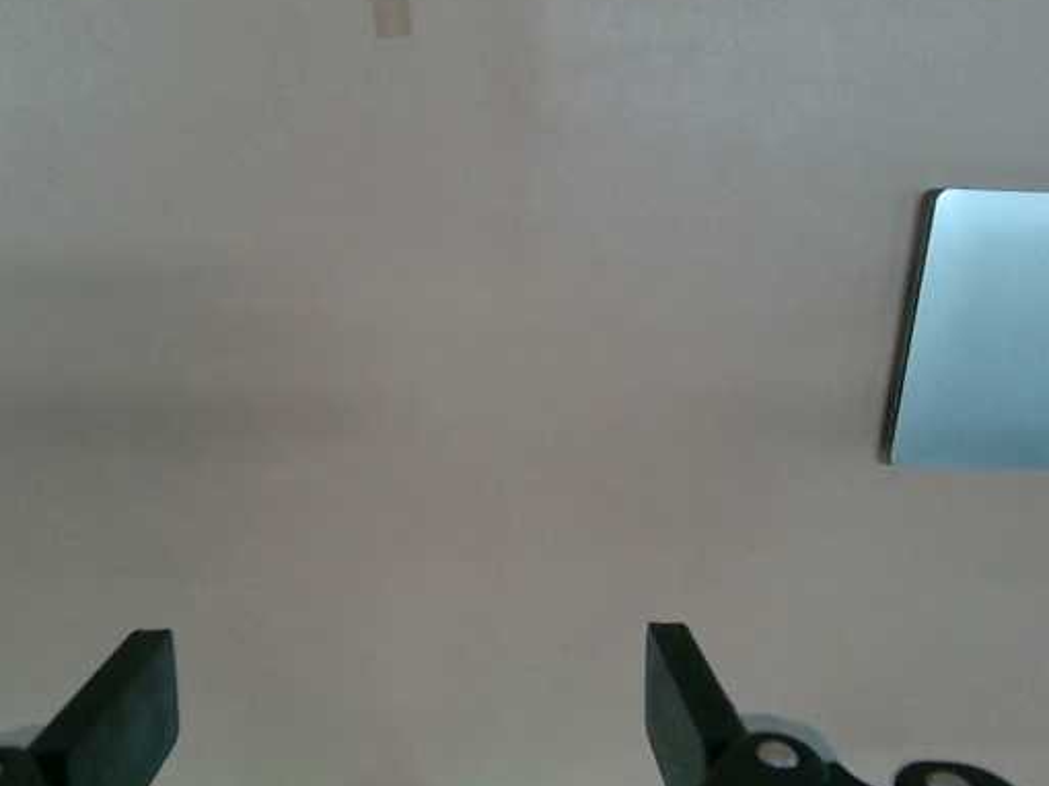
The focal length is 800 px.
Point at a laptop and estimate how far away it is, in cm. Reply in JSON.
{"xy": [1004, 381], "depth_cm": 59.5}
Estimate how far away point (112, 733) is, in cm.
12.3
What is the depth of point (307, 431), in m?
0.580
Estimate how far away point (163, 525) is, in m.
0.593
